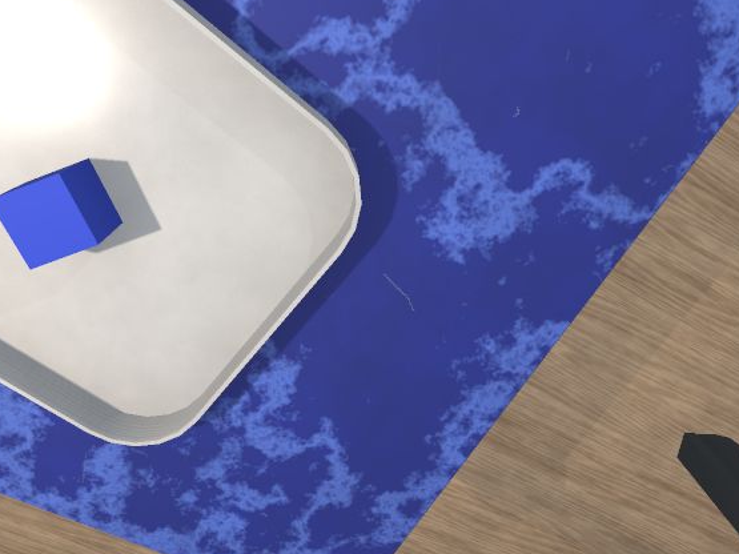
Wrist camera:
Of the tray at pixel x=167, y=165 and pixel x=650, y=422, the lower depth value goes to the tray at pixel x=167, y=165.
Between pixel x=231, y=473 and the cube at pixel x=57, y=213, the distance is 205 mm.
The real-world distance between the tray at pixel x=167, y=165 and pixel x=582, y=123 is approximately 222 mm.
